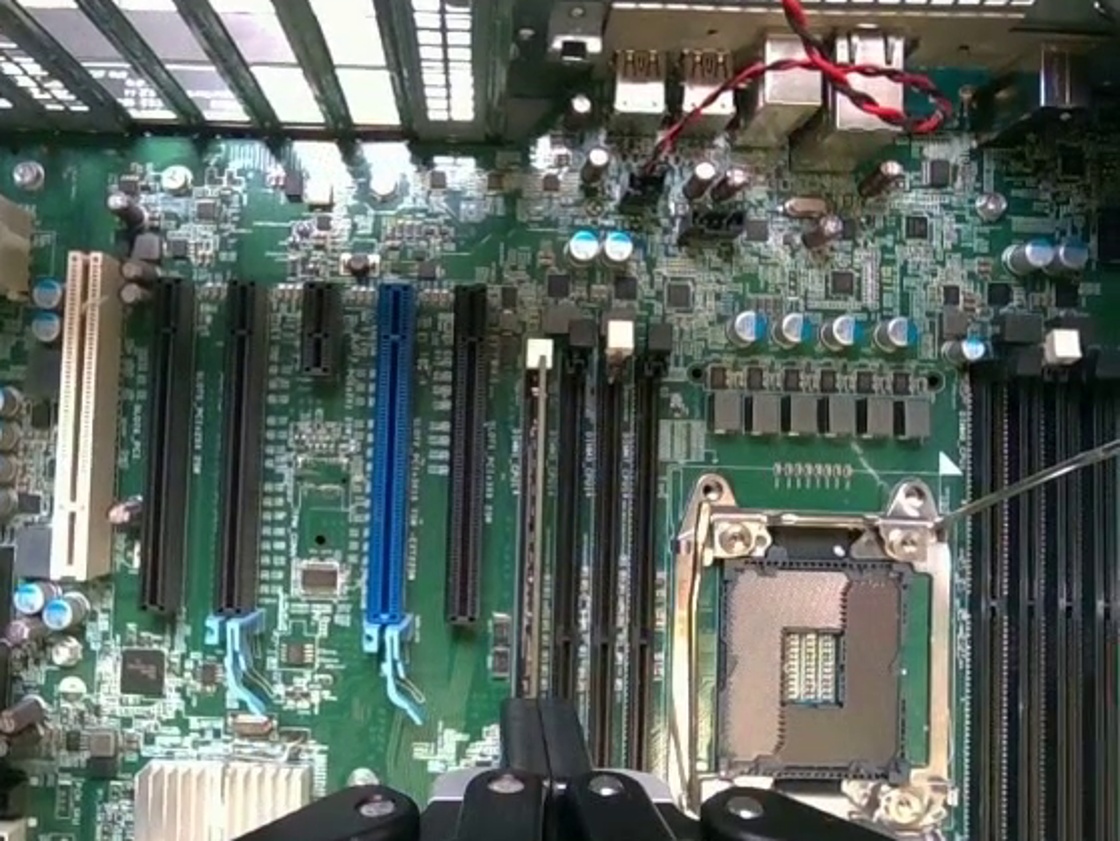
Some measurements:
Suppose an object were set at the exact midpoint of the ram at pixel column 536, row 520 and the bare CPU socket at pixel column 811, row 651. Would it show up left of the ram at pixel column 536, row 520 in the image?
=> no
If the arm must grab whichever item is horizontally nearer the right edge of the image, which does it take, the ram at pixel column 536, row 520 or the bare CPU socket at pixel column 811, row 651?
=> the bare CPU socket
